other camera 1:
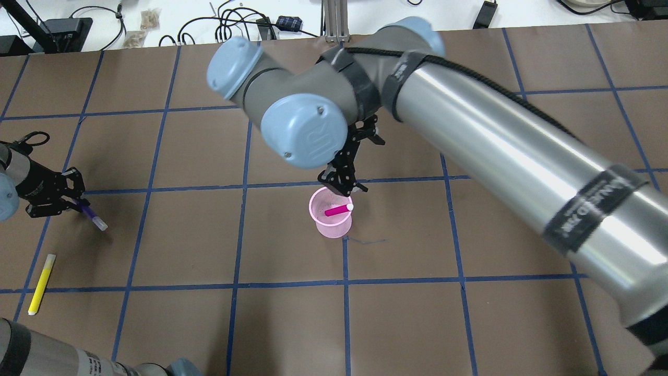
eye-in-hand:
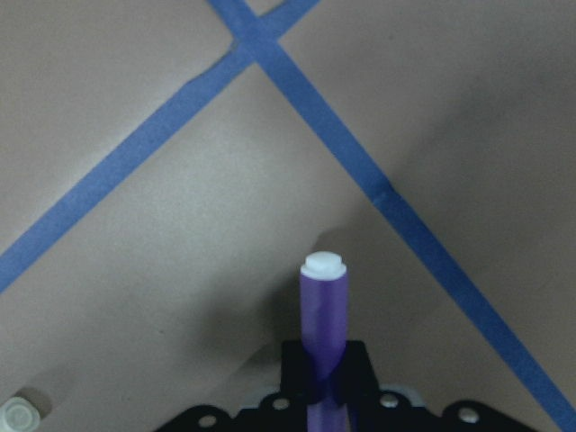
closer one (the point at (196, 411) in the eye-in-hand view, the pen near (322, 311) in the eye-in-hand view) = point at (196, 411) in the eye-in-hand view
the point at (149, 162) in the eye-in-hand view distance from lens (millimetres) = 149
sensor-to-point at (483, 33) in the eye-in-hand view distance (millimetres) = 145
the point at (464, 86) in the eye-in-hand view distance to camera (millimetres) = 148
